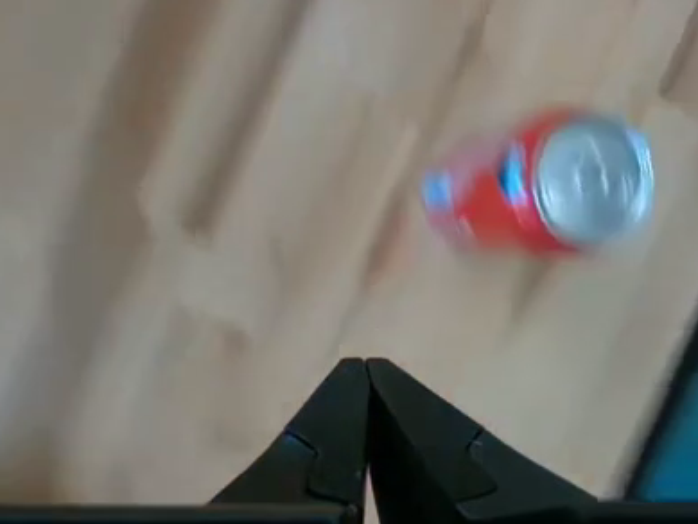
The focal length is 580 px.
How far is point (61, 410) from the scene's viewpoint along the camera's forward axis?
32.0 centimetres

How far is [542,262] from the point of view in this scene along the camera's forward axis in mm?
379

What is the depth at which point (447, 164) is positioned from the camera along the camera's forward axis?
361 millimetres

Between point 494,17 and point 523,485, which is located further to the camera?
point 494,17

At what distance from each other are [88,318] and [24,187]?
0.080 metres

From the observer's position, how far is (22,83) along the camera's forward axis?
306mm

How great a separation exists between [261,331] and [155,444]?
0.092 m

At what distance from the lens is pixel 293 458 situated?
0.217 feet

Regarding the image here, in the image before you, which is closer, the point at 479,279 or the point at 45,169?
the point at 45,169

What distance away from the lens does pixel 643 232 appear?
1.288 ft

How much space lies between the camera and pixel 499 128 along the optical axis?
367mm

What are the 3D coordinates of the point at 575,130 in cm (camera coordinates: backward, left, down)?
(-24.3, -9.1, -5.3)

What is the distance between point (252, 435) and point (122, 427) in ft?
0.249

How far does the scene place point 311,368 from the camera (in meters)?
0.351

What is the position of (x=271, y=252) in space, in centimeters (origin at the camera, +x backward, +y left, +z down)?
(-34.1, 4.6, -0.6)

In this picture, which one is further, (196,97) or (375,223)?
(375,223)

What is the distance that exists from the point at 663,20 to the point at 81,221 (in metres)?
0.378
